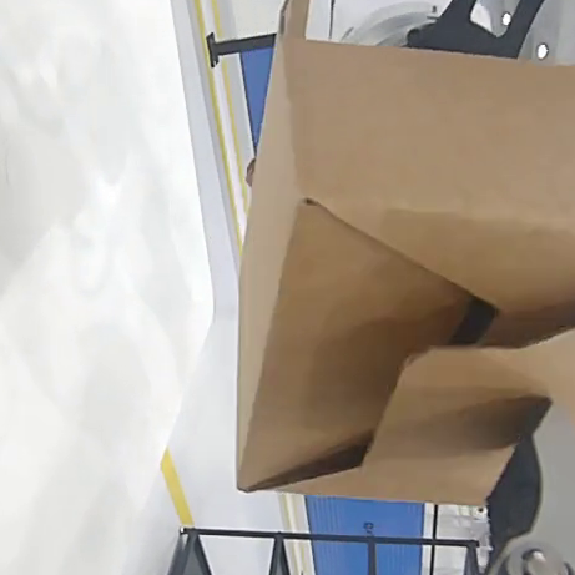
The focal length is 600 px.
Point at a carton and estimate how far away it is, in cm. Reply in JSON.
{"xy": [457, 268], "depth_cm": 9.8}
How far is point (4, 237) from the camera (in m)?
0.30
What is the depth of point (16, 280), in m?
0.31
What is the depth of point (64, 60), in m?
0.36
